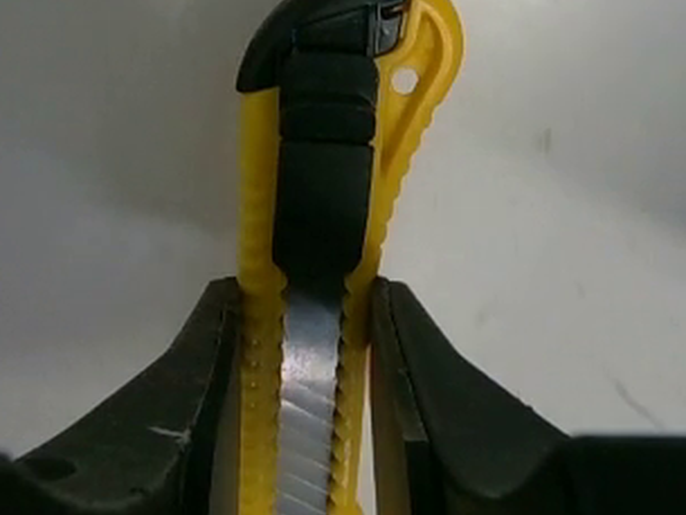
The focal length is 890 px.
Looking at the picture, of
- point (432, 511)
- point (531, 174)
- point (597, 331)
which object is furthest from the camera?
point (597, 331)

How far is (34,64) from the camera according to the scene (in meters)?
0.139

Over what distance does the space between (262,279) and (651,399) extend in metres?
0.108

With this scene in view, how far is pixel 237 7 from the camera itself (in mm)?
139

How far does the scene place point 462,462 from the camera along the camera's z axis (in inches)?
3.01

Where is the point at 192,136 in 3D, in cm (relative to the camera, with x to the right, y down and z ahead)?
(-2.6, -2.1, 15.0)

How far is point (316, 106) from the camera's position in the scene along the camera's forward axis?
122 millimetres

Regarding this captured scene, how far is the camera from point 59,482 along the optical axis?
0.228 ft

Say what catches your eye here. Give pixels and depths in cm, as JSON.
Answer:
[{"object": "utility knife", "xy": [325, 156], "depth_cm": 12.5}]

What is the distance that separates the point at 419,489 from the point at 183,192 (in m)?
0.088

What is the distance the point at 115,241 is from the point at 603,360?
0.105 metres

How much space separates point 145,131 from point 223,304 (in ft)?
0.119

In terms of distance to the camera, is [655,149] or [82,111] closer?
[82,111]

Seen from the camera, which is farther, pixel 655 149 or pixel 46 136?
pixel 655 149

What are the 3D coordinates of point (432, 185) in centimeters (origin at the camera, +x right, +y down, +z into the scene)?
(1.6, -1.3, 16.3)

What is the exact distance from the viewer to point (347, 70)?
0.121m

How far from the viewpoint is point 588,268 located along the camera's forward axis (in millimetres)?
179

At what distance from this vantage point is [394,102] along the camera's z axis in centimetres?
12.9
